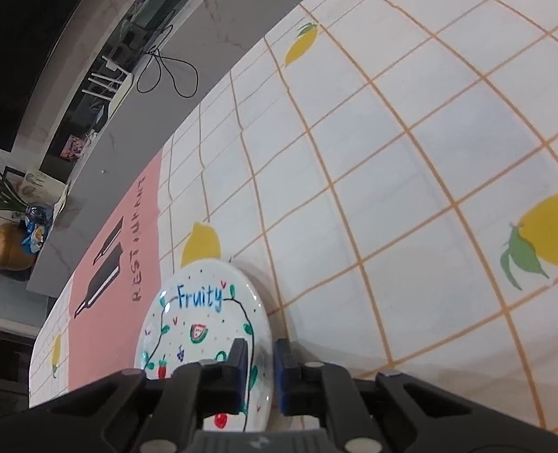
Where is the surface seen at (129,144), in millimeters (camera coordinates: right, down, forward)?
(-641, -371, 1398)

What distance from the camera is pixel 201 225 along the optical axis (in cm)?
25.8

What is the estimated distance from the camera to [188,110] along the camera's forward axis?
1.345m

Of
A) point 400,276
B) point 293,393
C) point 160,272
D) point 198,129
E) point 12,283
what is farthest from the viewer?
point 12,283

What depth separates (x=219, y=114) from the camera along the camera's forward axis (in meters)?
0.303

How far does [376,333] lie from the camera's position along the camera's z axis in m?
0.136

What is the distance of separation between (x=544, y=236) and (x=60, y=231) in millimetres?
2053

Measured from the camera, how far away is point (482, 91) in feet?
0.444

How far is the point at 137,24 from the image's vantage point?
1228 mm

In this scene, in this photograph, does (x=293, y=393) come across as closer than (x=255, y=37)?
Yes

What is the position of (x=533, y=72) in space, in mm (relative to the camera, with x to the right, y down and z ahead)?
(117, -75, 118)

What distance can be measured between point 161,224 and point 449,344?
0.864 feet

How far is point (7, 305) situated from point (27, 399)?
721 mm

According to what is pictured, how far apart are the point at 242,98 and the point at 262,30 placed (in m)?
1.068

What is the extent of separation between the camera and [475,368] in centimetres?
10.3

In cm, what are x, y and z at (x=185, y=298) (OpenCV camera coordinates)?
(-5.6, 4.3, 20.2)

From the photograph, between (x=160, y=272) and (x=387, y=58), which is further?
(x=160, y=272)

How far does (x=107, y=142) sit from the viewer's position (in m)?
1.358

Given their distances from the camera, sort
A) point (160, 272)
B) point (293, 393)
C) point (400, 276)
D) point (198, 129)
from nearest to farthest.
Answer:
point (293, 393) → point (400, 276) → point (160, 272) → point (198, 129)

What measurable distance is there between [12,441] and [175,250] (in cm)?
23.5

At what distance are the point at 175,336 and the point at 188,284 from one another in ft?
0.107

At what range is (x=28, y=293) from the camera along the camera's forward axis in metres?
2.114

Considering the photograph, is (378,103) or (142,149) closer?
(378,103)
